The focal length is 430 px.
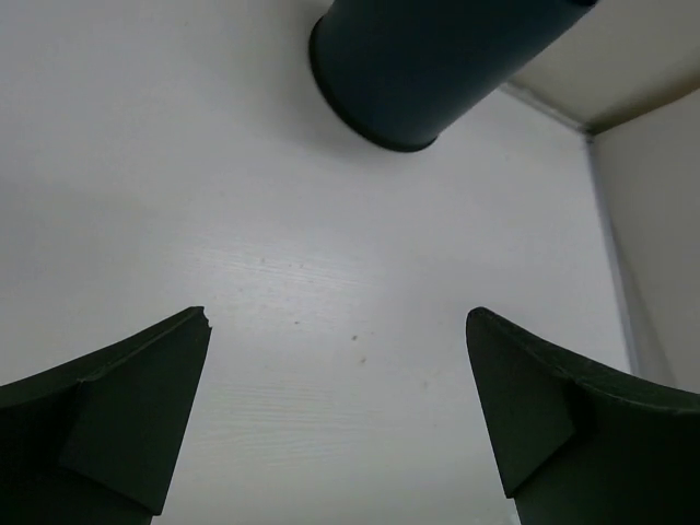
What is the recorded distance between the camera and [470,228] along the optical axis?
629 millimetres

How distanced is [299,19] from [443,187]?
0.302 meters

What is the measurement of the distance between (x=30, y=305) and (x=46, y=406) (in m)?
0.329

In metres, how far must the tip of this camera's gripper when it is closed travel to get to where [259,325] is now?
0.289

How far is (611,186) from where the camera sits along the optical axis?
0.921m

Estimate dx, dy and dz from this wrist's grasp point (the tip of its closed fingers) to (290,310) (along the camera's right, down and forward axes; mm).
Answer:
(-59, 27, 295)

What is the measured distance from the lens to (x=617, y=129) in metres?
0.939

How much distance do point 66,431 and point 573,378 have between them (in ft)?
0.311

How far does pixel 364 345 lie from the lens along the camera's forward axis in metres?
0.479

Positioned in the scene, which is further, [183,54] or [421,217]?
[421,217]

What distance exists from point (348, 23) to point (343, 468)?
487 millimetres

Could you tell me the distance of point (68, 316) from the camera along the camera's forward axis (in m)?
0.343

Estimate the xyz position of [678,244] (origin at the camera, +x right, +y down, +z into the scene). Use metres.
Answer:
(0.614, -0.046, 0.798)

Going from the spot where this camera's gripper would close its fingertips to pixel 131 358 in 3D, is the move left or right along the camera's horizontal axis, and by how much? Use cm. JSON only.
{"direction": "left", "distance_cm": 4.5}

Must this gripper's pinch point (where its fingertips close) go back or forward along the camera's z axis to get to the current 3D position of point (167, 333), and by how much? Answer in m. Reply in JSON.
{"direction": "back", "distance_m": 0.032}

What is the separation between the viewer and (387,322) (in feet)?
1.655

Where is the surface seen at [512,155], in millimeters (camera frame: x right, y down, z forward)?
(277, -196, 740)

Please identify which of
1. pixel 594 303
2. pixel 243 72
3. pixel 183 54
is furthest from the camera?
pixel 594 303

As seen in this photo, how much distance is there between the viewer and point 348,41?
19.55 inches

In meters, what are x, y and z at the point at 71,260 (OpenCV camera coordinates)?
(-0.236, -0.007, 0.355)

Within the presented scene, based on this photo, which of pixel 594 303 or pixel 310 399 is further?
pixel 594 303

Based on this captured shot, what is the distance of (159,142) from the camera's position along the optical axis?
0.422 metres

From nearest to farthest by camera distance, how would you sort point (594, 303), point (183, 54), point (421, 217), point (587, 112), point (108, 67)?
point (108, 67) < point (183, 54) < point (421, 217) < point (594, 303) < point (587, 112)

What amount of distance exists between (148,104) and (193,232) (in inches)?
5.52

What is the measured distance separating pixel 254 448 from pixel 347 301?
0.180 meters

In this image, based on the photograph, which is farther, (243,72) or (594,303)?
(594,303)

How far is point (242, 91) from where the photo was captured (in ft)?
1.605
